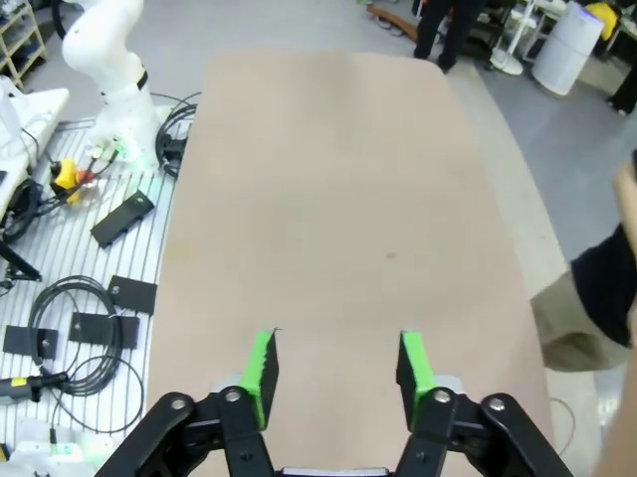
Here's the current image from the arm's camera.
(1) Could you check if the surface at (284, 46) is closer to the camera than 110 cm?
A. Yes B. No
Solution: B
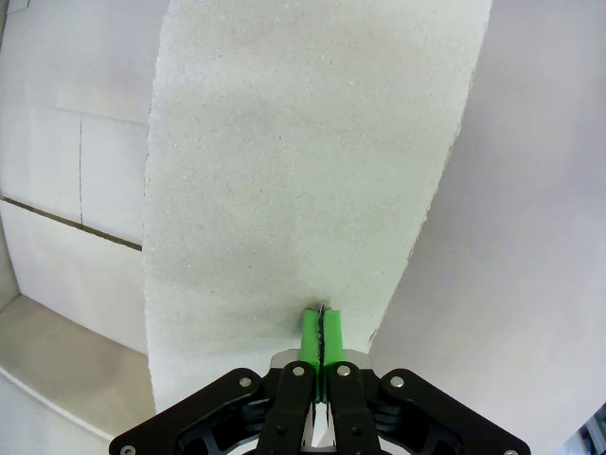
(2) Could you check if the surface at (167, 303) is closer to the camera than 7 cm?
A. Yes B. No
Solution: B
